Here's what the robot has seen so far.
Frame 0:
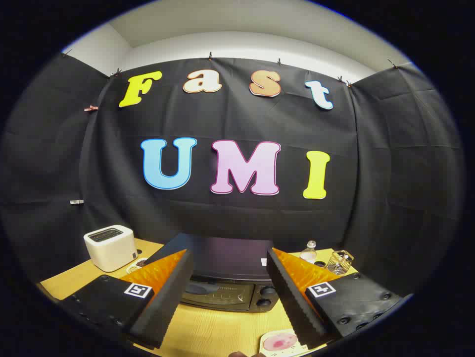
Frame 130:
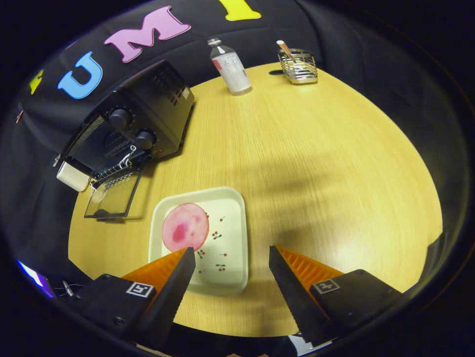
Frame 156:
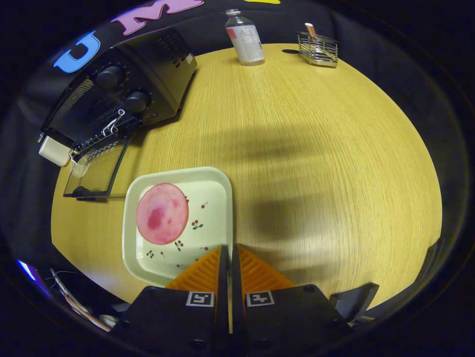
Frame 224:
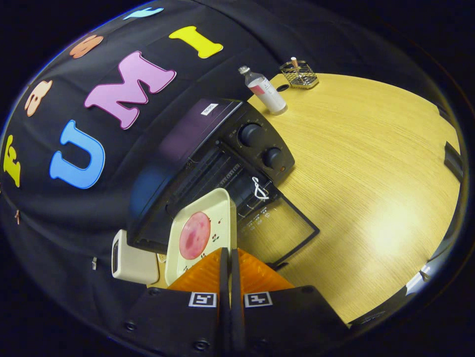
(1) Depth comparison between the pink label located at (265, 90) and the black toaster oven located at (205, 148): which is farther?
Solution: the pink label
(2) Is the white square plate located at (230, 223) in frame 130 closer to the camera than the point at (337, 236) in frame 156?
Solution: no
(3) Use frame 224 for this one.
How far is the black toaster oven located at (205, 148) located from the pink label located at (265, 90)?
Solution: about 30.9 cm
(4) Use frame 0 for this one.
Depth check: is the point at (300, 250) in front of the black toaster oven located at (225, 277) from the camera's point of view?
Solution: no
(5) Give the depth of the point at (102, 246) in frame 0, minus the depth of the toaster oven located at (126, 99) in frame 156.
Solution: 19.1 cm
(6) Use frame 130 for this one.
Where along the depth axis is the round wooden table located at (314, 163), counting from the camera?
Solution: about 19.9 cm
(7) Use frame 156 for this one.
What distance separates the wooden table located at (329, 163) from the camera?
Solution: about 15.8 cm
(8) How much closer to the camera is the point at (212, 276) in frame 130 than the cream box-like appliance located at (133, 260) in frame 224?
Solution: 21.3 cm
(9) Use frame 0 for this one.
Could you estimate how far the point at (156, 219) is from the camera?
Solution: about 78.9 cm
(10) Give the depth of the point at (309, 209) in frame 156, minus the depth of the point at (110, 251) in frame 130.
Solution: -10.2 cm
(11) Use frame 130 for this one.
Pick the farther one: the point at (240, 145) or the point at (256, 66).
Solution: the point at (256, 66)
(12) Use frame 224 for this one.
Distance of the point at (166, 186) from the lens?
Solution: about 21.4 cm
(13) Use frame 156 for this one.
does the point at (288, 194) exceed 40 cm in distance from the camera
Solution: no
